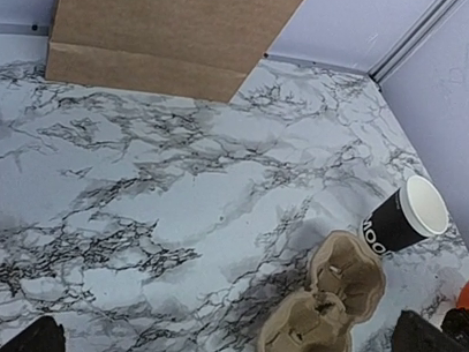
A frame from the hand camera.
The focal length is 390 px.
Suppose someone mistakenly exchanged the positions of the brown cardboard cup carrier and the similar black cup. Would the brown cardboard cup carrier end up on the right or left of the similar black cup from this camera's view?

Right.

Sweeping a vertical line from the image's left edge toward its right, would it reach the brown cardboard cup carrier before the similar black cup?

Yes.

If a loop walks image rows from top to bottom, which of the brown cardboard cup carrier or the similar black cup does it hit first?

The similar black cup.

